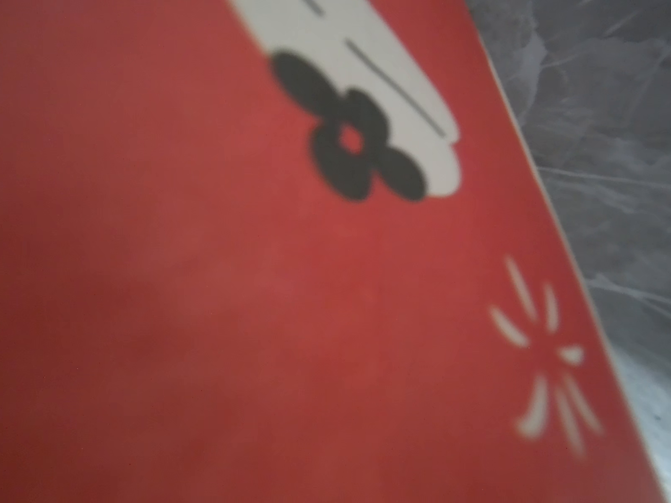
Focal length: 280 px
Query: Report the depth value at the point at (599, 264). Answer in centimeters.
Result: 10.9 centimetres.
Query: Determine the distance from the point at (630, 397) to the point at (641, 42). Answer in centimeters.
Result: My estimate is 12.3 centimetres.
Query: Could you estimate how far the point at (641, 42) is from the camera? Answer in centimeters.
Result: I'd say 9.6 centimetres.
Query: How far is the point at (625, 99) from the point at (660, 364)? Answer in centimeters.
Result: I'd say 9.1 centimetres.
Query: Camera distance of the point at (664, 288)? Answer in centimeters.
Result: Approximately 9.5 centimetres.
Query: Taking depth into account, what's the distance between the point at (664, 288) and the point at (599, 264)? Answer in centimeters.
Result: Somewhere around 1.9 centimetres.
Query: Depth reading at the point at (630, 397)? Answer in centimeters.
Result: It's 10.4 centimetres away.
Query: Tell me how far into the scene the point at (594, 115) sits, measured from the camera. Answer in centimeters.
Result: Estimated at 10.7 centimetres.
